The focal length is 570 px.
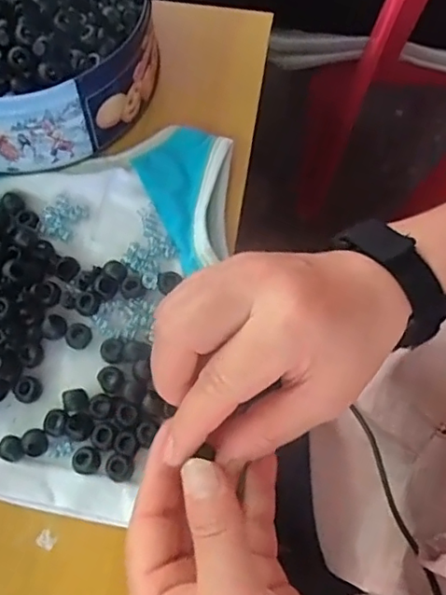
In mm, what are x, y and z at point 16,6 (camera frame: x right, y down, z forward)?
(-134, -188, 361)

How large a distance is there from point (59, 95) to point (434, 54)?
0.494 metres

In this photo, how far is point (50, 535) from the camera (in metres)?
0.319

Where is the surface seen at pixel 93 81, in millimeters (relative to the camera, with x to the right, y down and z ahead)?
(-79, -132, 343)

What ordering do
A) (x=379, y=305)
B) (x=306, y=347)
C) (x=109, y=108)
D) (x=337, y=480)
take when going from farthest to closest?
(x=337, y=480) → (x=109, y=108) → (x=379, y=305) → (x=306, y=347)

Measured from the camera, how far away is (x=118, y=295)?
354 mm

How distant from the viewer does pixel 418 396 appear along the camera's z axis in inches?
15.13

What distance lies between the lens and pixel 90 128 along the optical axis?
366 millimetres

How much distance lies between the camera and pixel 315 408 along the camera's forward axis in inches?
10.33

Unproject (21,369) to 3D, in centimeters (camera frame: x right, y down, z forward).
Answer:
(-12.1, 4.3, 33.9)

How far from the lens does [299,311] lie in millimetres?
237

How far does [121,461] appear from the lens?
1.044 feet

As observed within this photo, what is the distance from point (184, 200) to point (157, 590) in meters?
0.234

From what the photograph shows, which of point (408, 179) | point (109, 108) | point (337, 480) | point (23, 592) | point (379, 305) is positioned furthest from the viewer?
point (408, 179)

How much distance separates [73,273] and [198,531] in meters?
0.182

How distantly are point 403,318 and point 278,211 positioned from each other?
0.734 metres

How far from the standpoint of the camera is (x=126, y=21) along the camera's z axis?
1.295 ft

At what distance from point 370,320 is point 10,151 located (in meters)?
0.249

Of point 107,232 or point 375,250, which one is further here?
point 107,232

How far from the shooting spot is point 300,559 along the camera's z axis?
0.451 m

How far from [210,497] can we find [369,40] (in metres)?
0.577

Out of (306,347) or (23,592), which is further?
(23,592)

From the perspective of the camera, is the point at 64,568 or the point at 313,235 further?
the point at 313,235
